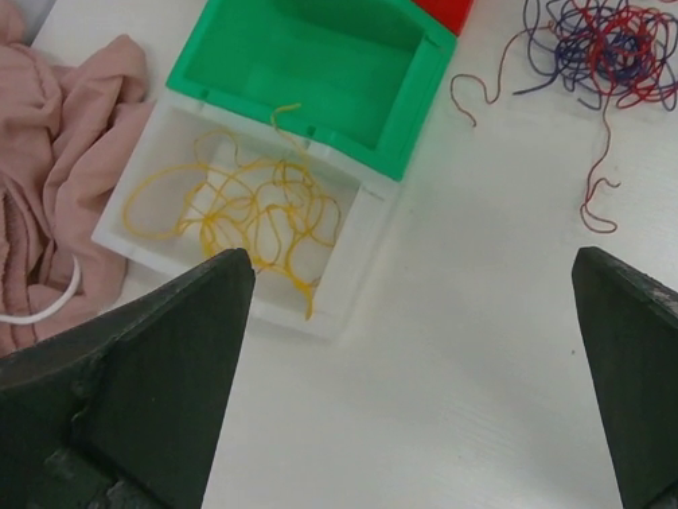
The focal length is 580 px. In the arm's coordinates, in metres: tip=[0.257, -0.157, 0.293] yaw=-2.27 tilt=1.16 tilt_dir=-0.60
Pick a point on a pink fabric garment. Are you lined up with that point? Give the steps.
Pink fabric garment: pixel (11, 151)
Where the gripper would land if lowered vertically: (502, 316)
Gap right in the image ≈ -0.375 m
Gap up in the image ≈ 0.129 m
Image right, in the arm's axes = (cos(yaw), sin(yaw)) = (cos(-2.27), sin(-2.27)) = (-0.644, -0.765)
Image up, in the arm's axes = (-sin(yaw), cos(yaw)) = (0.765, -0.644)
Move = gap right × image right + gap up × image up = -0.375 × (-0.644, -0.765) + 0.129 × (0.765, -0.644) = (0.340, 0.204) m
New position = tip + move = (0.257, -0.157) + (0.340, 0.204) = (0.597, 0.047) m
Distance to move = √(0.340² + 0.204²) = 0.397 m
Lined up (within 0.02 m)? 0.397 ≥ 0.02, so no
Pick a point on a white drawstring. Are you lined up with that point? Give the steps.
White drawstring: pixel (50, 310)
Where the gripper would land if lowered vertically: (502, 316)
Gap right in the image ≈ -0.326 m
Gap up in the image ≈ 0.005 m
Image right, in the arm's axes = (cos(yaw), sin(yaw)) = (cos(-2.27), sin(-2.27)) = (-0.644, -0.765)
Image up, in the arm's axes = (-sin(yaw), cos(yaw)) = (0.765, -0.644)
Move = gap right × image right + gap up × image up = -0.326 × (-0.644, -0.765) + 0.005 × (0.765, -0.644) = (0.214, 0.246) m
New position = tip + move = (0.257, -0.157) + (0.214, 0.246) = (0.471, 0.089) m
Distance to move = √(0.214² + 0.246²) = 0.326 m
Lined up (within 0.02 m)? 0.326 ≥ 0.02, so no
